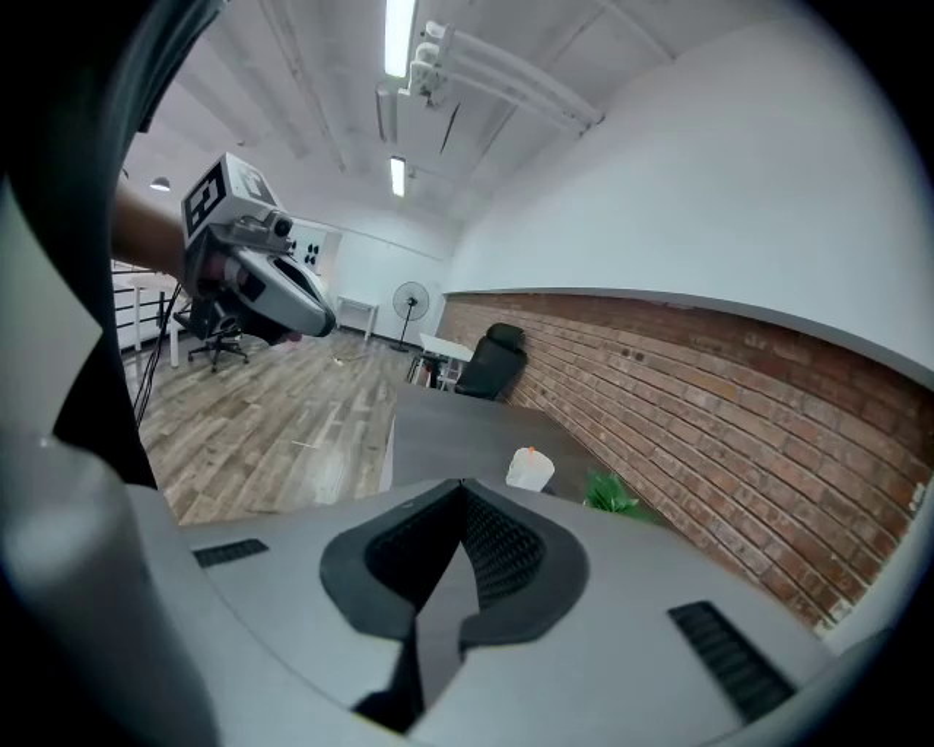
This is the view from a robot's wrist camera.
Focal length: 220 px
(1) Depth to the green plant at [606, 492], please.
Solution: 35.4 cm
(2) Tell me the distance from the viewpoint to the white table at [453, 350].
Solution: 205.9 cm
